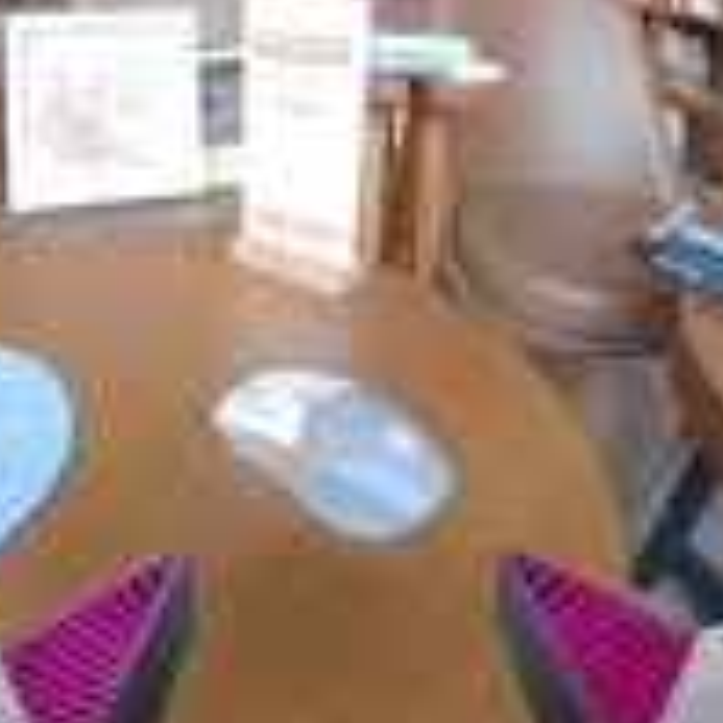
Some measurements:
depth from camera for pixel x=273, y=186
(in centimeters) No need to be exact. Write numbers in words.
forty-seven centimetres
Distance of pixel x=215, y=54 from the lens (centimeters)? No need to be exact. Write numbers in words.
eighty-nine centimetres
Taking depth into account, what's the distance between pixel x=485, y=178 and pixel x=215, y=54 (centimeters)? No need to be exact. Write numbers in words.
forty-nine centimetres
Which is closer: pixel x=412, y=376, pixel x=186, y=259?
pixel x=412, y=376
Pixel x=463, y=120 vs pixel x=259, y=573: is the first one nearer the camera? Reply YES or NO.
NO
